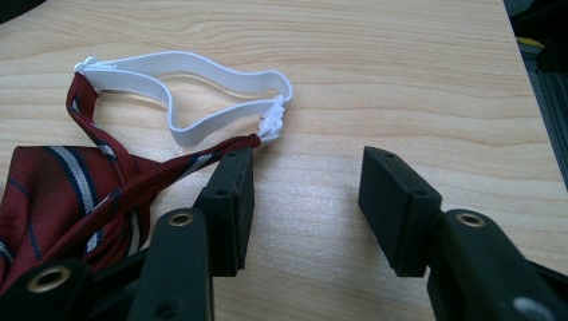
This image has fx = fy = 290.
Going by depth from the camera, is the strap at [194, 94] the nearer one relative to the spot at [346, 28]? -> Yes.
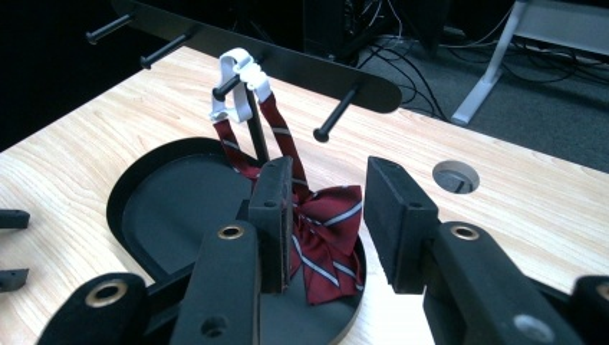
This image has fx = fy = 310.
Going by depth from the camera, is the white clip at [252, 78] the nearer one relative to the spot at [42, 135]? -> Yes.
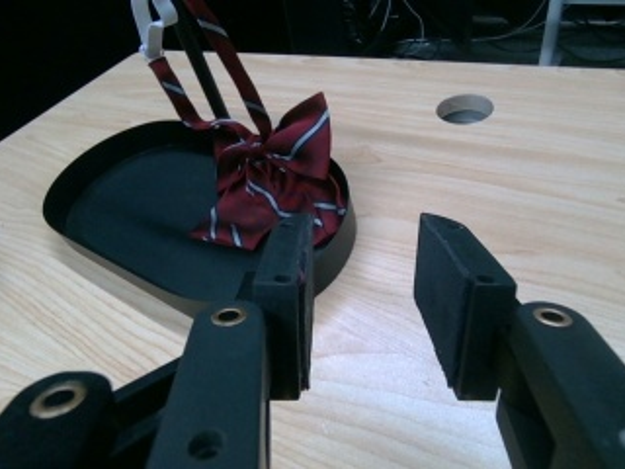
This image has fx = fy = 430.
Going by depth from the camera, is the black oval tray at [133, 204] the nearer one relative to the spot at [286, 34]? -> Yes.
